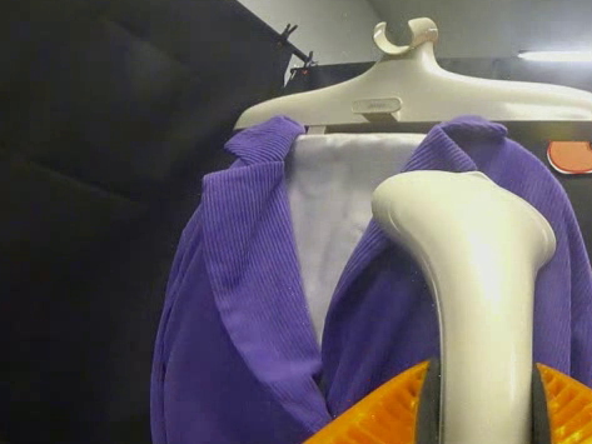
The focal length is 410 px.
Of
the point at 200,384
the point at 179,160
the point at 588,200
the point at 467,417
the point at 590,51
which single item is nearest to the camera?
the point at 467,417

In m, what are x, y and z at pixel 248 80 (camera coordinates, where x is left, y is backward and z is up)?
(0.174, -1.187, 0.468)

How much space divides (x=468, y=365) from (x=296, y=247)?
0.687 feet

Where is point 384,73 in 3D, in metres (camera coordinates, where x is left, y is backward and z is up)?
(-0.075, -0.359, 0.160)

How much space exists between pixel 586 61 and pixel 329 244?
101.8 centimetres

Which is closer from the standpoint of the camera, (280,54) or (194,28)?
(194,28)

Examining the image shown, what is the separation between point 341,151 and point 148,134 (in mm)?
723

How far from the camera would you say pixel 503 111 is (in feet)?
0.912

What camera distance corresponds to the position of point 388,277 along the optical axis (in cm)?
24.6

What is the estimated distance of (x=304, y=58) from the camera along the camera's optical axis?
139.6 cm

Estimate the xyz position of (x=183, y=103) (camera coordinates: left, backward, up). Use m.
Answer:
(0.313, -0.995, 0.321)

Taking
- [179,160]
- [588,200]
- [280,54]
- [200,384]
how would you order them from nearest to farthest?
1. [200,384]
2. [588,200]
3. [179,160]
4. [280,54]

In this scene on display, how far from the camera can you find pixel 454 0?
2232mm

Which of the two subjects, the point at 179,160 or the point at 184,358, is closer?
the point at 184,358

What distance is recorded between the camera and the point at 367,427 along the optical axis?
99 millimetres

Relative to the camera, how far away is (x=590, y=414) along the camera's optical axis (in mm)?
79

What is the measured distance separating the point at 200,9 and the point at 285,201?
99.1 cm

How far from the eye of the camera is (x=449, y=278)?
0.446 feet

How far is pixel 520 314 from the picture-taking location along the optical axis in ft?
0.393

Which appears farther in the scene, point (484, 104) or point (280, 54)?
point (280, 54)

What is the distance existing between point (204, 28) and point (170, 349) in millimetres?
1011

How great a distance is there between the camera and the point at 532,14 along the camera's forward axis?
80.81 inches

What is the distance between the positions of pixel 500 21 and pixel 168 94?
245.6cm
